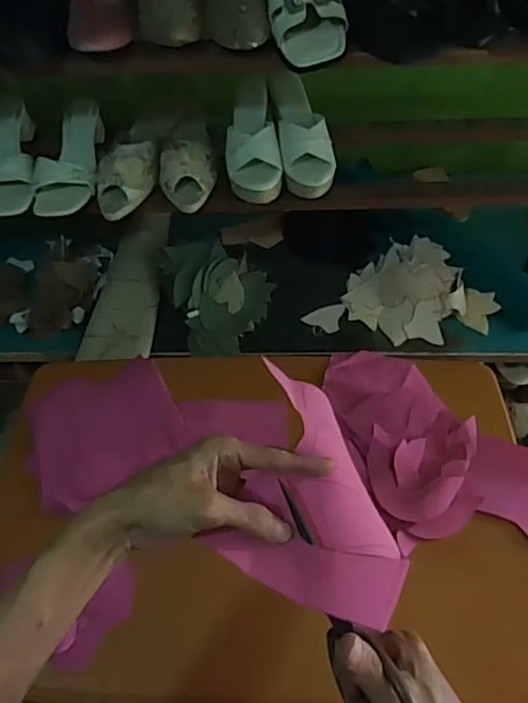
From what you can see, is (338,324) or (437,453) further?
(338,324)

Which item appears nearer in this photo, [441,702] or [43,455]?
[441,702]

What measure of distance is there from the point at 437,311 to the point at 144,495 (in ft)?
2.47

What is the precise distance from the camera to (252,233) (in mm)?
1149

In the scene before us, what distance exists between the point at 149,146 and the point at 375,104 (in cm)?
46.7

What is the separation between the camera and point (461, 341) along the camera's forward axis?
1.02 meters

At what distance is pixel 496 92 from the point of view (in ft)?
3.58

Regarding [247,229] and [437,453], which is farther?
[247,229]

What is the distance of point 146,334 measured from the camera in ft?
3.24

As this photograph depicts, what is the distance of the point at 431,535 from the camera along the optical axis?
0.74 metres

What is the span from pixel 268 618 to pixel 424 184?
0.93 m

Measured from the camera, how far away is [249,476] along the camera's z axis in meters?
0.44

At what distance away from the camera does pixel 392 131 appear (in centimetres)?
100.1

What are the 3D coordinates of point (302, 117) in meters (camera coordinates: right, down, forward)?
(0.059, -0.358, 0.864)

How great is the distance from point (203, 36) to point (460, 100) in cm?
59.1

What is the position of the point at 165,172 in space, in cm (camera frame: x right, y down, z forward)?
(-14.8, -26.8, 84.8)

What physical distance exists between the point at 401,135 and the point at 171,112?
0.40 metres

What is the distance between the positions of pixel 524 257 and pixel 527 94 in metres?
0.31

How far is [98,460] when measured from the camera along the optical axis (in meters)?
0.80

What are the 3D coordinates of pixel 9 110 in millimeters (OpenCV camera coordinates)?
(-413, -392, 917)

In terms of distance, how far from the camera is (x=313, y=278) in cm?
108.5

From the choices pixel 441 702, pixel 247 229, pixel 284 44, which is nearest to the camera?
pixel 441 702

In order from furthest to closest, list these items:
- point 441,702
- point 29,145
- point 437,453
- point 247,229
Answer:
point 247,229 → point 29,145 → point 437,453 → point 441,702
